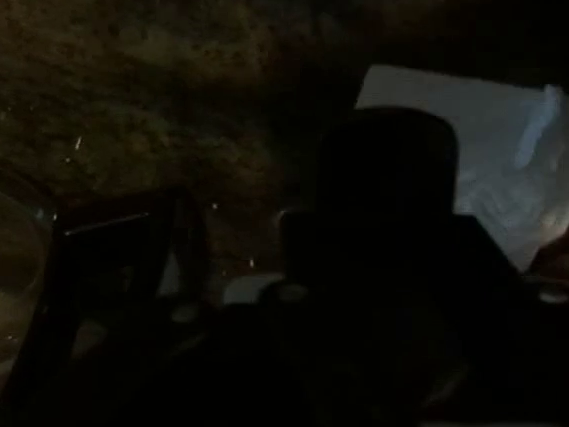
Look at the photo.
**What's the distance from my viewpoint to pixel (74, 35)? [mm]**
It's roughly 357mm from the lens.

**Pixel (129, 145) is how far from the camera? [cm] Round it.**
Somewhere near 40cm.

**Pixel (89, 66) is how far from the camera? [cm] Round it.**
Pixel (89, 66) sits about 37cm away.

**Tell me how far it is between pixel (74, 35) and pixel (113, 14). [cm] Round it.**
Close to 2cm.

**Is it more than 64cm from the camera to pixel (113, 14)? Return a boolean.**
False

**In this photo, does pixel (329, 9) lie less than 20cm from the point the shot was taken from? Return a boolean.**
False

